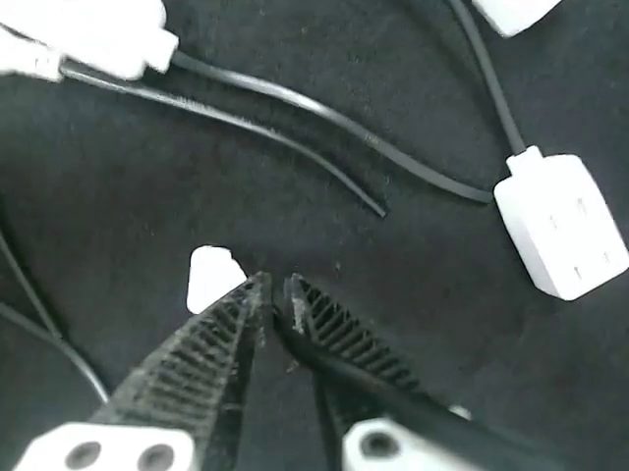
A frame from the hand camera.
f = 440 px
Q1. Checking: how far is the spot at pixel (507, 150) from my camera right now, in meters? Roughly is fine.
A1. 0.17 meters

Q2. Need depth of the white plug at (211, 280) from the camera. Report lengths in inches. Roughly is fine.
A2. 7 inches

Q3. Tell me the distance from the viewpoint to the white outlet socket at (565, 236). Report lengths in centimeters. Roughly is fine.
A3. 16 centimeters

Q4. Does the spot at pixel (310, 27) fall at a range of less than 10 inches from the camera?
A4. yes

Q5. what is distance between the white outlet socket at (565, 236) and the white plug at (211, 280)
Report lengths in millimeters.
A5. 131 millimeters

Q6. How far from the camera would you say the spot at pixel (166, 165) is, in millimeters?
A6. 162 millimeters

